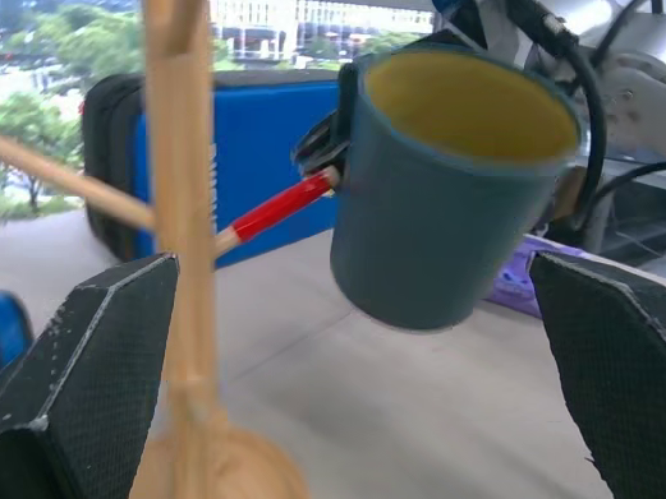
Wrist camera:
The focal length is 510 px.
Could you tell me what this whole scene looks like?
A dark grey-green mug with a yellow inside is tilted beside a wooden stand with pegs, seen between two black gripper fingers. Behind them is a pale tabletop with a blue and black case, a purple item and some robotic equipment with cables. Trees and a building can be seen in the background.
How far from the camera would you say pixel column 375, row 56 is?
19.9 cm
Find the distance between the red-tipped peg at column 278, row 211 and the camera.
22.7 cm
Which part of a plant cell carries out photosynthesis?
The chloroplast
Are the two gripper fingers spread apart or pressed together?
The gripper fingers are spread apart.
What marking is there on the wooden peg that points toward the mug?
A red band near its tip
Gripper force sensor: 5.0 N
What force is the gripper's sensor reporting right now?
5.0 N
